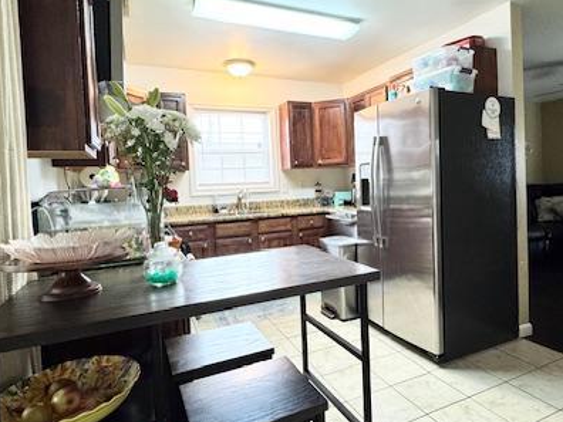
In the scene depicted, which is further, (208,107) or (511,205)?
(208,107)

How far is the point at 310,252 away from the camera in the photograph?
1.38m

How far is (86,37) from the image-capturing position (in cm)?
137

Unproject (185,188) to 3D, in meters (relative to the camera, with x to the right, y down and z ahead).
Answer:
(-1.09, -0.28, 4.25)

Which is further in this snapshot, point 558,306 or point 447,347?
point 558,306

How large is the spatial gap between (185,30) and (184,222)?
1.80 meters

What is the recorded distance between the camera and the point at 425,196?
223 centimetres

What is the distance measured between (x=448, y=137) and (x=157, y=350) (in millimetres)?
2031

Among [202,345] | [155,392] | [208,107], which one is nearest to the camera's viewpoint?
[155,392]

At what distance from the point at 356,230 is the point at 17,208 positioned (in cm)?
274

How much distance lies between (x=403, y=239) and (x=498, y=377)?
1.02m

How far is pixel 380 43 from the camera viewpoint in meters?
3.31

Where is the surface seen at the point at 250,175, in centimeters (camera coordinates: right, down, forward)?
(-36, -47, 456)

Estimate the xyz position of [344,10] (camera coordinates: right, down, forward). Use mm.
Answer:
(506, -1571, 2633)

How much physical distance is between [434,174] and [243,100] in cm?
291

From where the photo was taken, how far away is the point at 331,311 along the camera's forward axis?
335 centimetres

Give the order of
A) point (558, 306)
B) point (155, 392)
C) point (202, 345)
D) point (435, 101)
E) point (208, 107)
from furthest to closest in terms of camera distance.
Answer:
point (208, 107) → point (558, 306) → point (435, 101) → point (202, 345) → point (155, 392)

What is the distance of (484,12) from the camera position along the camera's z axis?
2.61 m

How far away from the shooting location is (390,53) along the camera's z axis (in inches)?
142

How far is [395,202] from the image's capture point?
8.23ft

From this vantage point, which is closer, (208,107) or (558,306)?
(558,306)

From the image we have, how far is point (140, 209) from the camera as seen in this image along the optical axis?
2085 millimetres

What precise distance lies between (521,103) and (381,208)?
53.3 inches
